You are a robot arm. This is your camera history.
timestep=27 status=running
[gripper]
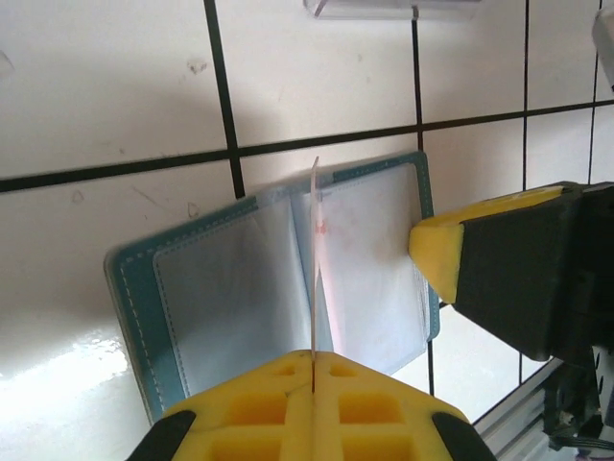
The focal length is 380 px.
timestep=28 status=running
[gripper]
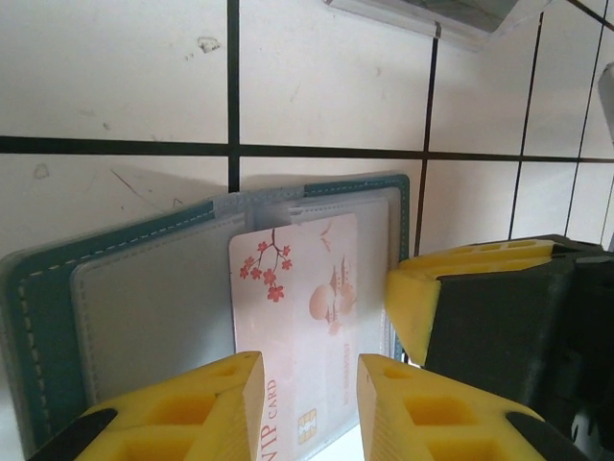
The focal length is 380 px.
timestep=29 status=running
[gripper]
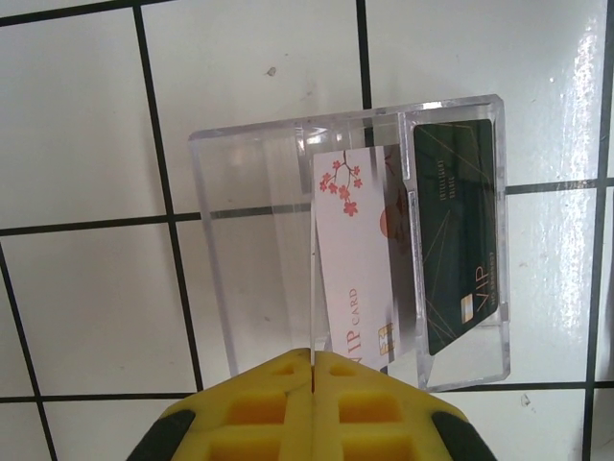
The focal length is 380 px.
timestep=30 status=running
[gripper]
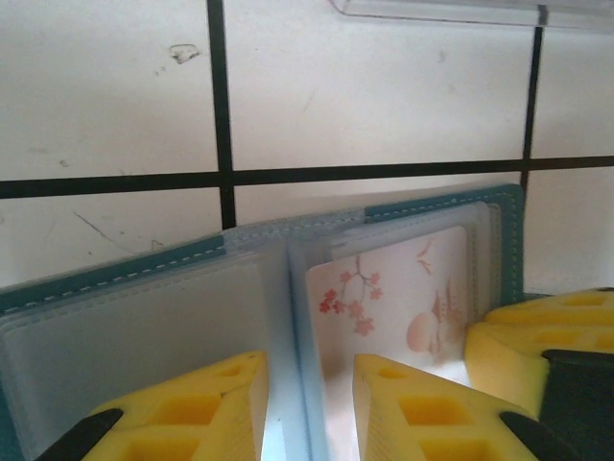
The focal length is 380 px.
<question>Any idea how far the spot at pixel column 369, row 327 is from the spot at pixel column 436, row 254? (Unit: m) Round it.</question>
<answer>0.03 metres</answer>
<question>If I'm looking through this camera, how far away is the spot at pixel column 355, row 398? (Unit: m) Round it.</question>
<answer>0.09 metres</answer>
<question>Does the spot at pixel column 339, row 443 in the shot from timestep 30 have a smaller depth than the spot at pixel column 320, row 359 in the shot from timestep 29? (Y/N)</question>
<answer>N</answer>
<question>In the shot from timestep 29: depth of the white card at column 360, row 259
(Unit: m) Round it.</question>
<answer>0.14 metres</answer>
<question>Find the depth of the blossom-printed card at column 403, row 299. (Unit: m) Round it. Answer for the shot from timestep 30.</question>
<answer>0.11 metres</answer>
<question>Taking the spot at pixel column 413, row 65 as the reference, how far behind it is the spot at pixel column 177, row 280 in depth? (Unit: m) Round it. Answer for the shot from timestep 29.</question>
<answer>0.03 metres</answer>
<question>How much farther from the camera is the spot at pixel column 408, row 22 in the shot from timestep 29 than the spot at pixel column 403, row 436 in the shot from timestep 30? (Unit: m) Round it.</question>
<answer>0.10 metres</answer>
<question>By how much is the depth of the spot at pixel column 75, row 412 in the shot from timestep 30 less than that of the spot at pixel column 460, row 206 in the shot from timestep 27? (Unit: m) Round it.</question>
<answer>0.13 metres</answer>
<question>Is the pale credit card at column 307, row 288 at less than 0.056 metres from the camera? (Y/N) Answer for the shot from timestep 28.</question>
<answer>N</answer>
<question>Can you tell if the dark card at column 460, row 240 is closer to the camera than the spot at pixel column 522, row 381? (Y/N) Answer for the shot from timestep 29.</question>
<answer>Y</answer>
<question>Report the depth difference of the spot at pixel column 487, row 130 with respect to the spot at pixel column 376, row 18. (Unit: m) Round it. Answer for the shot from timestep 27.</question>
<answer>0.06 metres</answer>
